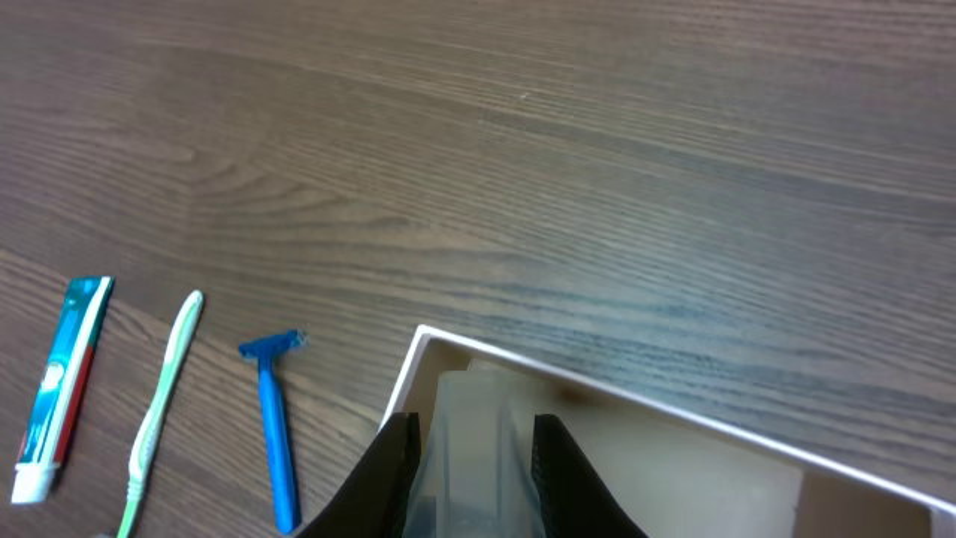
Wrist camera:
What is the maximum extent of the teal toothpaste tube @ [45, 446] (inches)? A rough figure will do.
around 6 in
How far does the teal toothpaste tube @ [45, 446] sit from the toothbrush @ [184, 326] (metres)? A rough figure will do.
around 0.11 m
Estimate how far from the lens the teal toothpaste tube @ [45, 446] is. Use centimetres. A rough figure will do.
around 30 cm
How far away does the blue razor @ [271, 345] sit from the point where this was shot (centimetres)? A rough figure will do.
around 30 cm
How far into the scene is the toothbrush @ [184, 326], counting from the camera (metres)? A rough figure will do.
around 0.32 m
